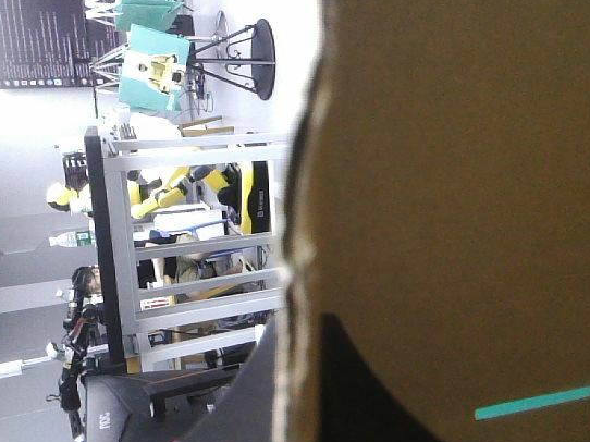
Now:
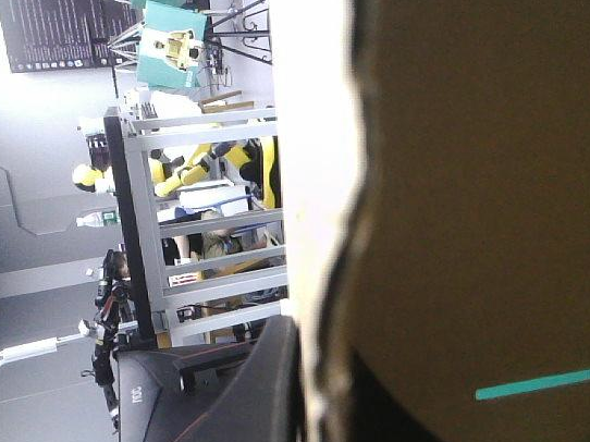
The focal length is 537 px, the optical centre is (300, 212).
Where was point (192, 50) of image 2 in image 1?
[175, 74]
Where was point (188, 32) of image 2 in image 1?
[172, 56]
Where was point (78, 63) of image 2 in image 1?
[58, 82]
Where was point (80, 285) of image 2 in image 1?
[48, 307]
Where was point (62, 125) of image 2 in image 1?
[38, 143]
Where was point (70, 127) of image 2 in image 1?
[46, 146]
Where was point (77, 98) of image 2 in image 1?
[55, 117]
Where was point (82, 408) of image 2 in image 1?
[43, 436]
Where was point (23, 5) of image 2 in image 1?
[5, 23]
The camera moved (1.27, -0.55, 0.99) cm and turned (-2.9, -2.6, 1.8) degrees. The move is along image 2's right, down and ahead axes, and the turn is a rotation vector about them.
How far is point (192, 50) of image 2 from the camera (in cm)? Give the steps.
Same point in image 1: (175, 74)
Lens distortion: small
With the camera's turn undone = (175, 74) rotated by (2.9, 2.6, -1.8) degrees = (194, 50)
Parallax in x = 194 − 192 = 2 px, too small to triangulate
Estimated depth ≈ 306.4 cm
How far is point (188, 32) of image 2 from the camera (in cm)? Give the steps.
Same point in image 1: (172, 56)
Lens distortion: small
With the camera's turn undone = (172, 56) rotated by (2.9, 2.6, -1.8) degrees = (190, 32)
Parallax in x = 190 − 188 = 2 px, too small to triangulate
Estimated depth ≈ 302.5 cm
